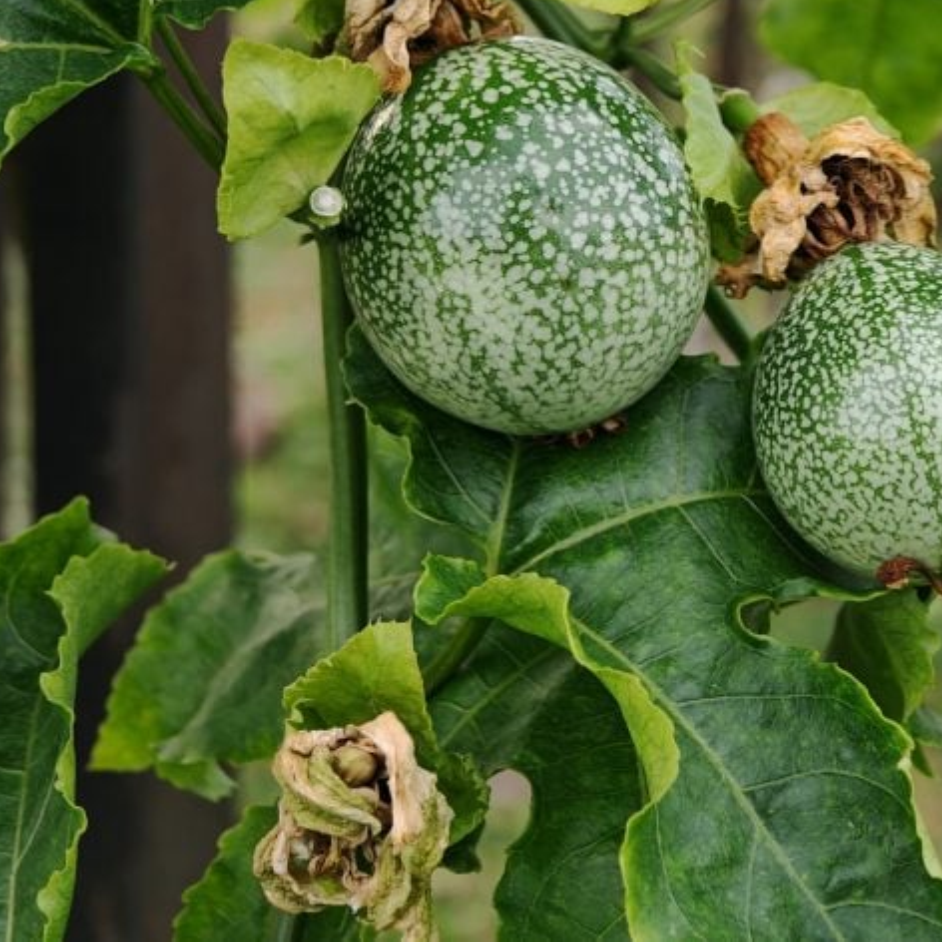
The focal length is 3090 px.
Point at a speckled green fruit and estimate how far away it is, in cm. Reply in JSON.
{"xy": [521, 238], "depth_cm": 42.2}
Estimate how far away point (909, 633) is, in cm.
45.8
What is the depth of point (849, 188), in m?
0.46
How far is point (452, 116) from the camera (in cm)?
42.7
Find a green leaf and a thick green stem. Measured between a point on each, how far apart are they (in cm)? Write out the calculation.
Green leaf: pixel (703, 671), depth: about 43.0 cm
Thick green stem: pixel (344, 458), depth: about 44.9 cm
Gap across the image: about 6.0 cm
Depth gap = 44.9 - 43.0 = 1.9 cm
Distance = sqrt(gap across the image^2 + depth gap^2) = sqrt(6.0^2 + 1.9^2) = 6.3 cm
